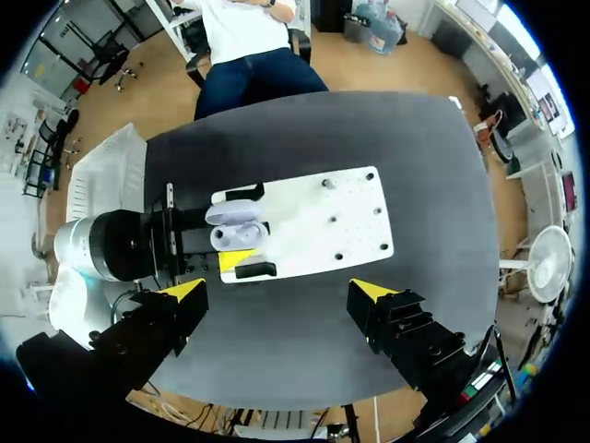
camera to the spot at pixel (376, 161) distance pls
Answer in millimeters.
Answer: 322 millimeters
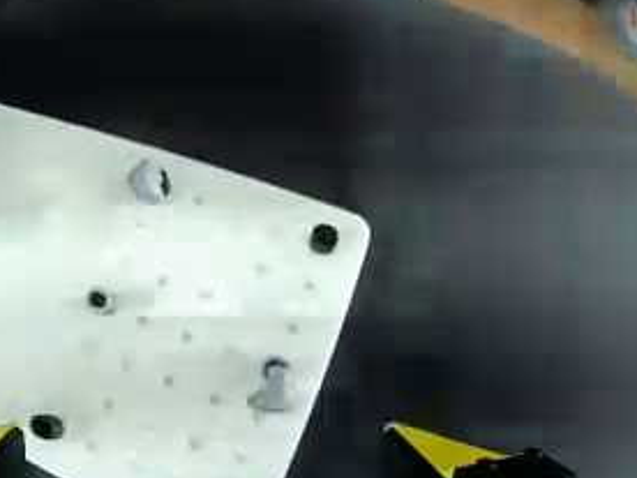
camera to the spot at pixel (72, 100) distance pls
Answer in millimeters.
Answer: 240 millimeters
